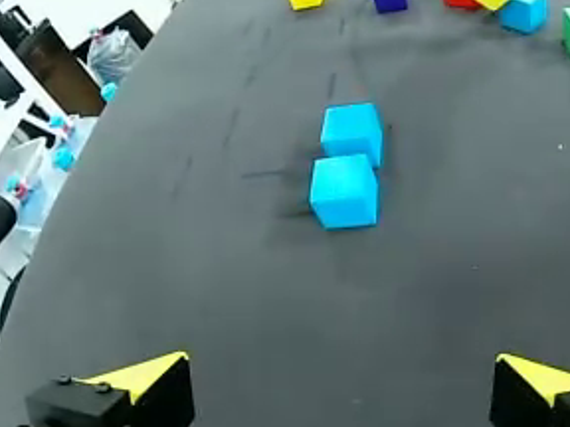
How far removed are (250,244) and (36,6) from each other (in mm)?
2390

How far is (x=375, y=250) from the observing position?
0.224m

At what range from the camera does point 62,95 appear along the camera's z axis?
163.1 cm

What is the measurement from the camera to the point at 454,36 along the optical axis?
300 mm

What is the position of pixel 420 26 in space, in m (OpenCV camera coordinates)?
(0.114, -0.164, 0.323)

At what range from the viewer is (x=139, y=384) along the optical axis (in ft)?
0.278

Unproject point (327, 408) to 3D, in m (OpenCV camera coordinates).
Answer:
(0.018, 0.094, 0.185)

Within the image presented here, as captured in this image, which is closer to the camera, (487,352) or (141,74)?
(487,352)

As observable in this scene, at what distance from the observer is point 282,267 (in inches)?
9.53

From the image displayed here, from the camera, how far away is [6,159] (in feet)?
5.031

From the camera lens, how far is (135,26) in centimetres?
193.8

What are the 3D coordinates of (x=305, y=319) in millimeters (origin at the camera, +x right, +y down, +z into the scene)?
(10, 56, 217)

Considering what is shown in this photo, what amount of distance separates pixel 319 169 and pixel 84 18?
2.552 metres

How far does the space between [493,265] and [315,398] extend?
0.364ft

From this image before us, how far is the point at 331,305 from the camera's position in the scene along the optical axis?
0.216m

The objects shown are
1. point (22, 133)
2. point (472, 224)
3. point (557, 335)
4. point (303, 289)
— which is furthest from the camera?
point (22, 133)

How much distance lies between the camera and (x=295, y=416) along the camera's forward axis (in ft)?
0.619

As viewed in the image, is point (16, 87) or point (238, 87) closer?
point (238, 87)

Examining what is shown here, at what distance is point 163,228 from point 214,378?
128mm

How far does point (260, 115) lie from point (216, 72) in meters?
0.109

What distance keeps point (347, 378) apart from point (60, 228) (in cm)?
31.5

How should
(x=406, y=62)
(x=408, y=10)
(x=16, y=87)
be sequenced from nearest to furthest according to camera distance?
1. (x=406, y=62)
2. (x=408, y=10)
3. (x=16, y=87)

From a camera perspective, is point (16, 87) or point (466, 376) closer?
point (466, 376)
